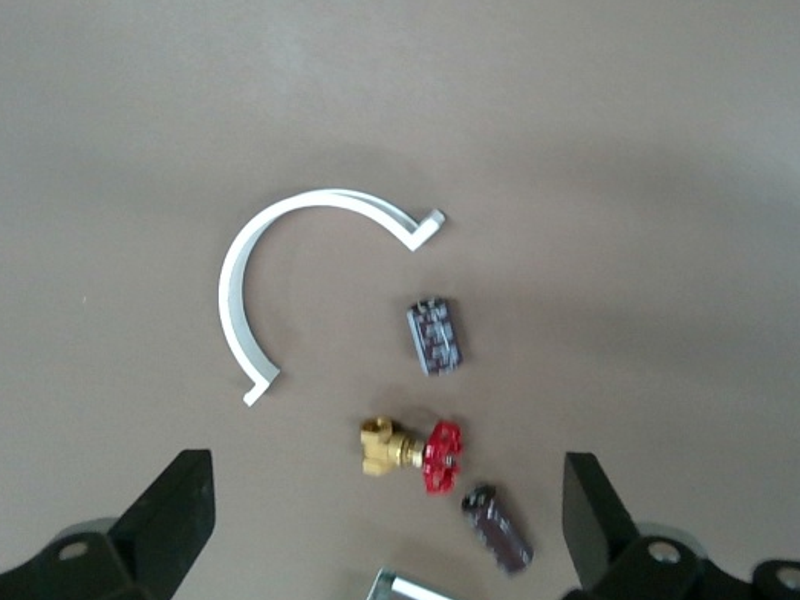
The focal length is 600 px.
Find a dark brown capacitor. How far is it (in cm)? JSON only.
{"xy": [484, 510], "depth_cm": 43.6}
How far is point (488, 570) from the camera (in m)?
0.475
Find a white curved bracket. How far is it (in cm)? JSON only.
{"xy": [412, 231], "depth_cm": 39.8}
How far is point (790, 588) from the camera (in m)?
0.093
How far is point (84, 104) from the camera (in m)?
0.423
